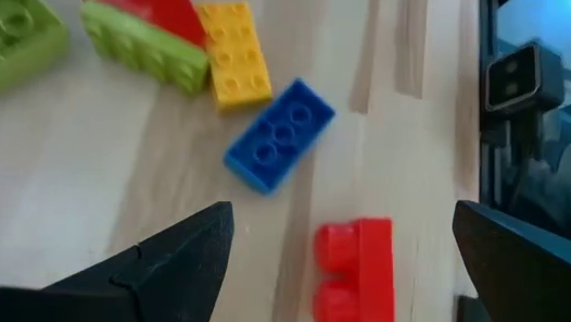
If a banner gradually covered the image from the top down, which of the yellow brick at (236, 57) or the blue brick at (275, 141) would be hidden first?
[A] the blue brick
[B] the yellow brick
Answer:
[B] the yellow brick
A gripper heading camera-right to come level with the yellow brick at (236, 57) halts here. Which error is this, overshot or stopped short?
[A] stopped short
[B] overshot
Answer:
[B] overshot
